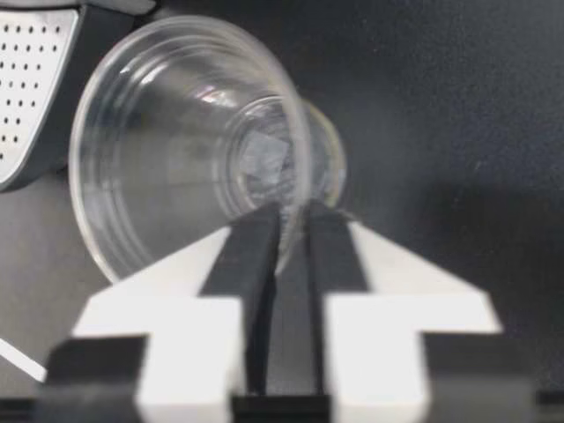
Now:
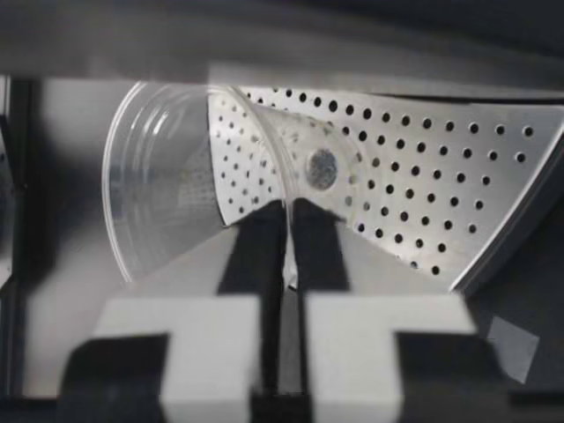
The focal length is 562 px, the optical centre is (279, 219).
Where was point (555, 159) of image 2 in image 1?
[72, 46]
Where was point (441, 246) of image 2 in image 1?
[20, 119]
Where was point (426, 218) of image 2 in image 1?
[11, 100]
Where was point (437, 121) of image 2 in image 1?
[10, 23]
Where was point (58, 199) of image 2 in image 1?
out of view
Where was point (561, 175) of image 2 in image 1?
[84, 60]
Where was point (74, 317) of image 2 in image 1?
out of view
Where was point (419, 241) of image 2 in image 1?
[8, 118]
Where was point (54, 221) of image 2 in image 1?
out of view
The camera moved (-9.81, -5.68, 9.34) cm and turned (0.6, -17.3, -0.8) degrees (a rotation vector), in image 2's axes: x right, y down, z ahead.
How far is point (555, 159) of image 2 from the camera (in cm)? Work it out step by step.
Same point in image 1: (72, 46)
Lens distortion: small
With the camera's turn undone = (72, 46) rotated by (-0.6, 17.3, 0.8) degrees = (253, 61)
Disparity in x = 253 - 555 = -302 px
Pixels from centre = 253 - 279 = -26 px
Depth = (focal length * move right - pixels from centre * move ahead) / disparity = (562 * (-9.81) - (-26) * 9.34) / (-302) = (-5513.22 - (-242.84)) / (-302) = -5270.38 / (-302) = 17.5 cm
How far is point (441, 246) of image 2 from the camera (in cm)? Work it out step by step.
Same point in image 1: (20, 119)
Lens distortion: small
With the camera's turn undone = (20, 119) rotated by (-0.6, 17.3, 0.8) degrees = (207, 131)
Disparity in x = 207 - 441 = -234 px
Pixels from centre = 207 - 279 = -72 px
Depth = (focal length * move right - pixels from centre * move ahead) / disparity = (562 * (-9.81) - (-72) * 9.34) / (-234) = (-5513.22 - (-672.48)) / (-234) = -4840.74 / (-234) = 20.7 cm
